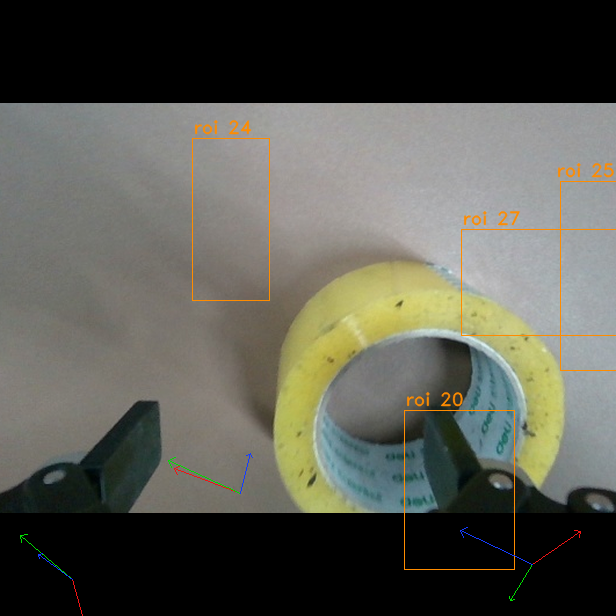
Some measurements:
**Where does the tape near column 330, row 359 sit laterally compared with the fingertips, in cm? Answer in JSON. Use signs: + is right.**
{"right_cm": 1.3}

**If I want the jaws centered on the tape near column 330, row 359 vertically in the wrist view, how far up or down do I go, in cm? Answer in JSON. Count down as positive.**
{"down_cm": -3.1}

